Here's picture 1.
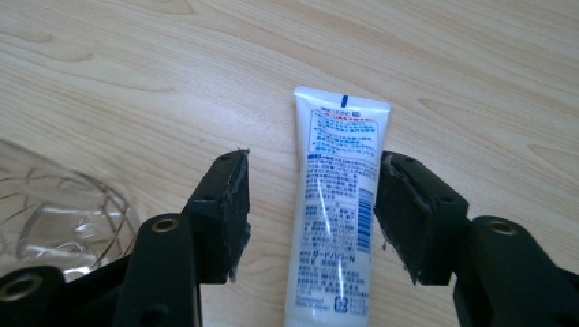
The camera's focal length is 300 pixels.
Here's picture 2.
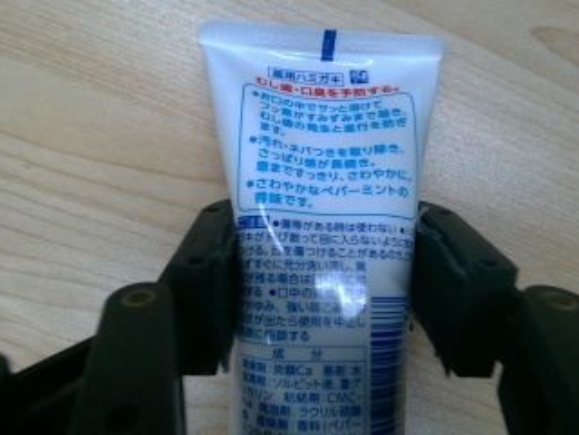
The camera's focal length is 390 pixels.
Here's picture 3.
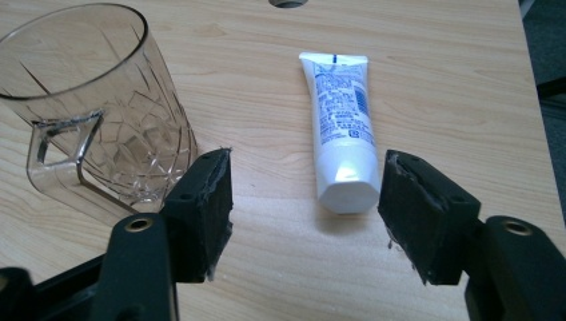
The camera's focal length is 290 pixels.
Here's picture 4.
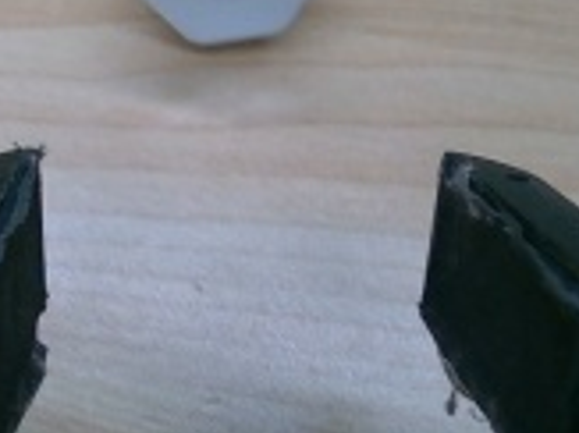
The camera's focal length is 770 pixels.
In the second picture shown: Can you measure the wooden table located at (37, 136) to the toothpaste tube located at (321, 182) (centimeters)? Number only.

8.5

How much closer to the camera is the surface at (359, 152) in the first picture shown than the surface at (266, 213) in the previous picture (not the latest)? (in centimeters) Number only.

2.9

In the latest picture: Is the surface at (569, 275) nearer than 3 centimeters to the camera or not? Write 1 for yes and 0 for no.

0

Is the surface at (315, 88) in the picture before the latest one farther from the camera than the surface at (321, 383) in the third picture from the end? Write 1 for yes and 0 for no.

1

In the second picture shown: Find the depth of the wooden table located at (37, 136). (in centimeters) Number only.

11.0

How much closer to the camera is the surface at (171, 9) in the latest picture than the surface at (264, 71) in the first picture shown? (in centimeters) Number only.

5.3

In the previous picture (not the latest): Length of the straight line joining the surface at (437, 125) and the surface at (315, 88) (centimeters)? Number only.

9.9

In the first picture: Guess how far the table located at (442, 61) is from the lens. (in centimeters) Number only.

20.7

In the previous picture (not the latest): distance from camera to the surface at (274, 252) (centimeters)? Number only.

17.7

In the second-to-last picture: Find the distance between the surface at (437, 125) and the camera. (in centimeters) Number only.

22.5

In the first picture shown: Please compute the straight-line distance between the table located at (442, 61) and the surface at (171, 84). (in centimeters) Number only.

18.8

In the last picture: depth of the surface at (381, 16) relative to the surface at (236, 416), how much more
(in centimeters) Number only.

4.9

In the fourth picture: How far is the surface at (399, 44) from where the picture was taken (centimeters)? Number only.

17.4

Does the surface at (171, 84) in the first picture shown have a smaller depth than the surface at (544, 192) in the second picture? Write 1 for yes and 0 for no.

0

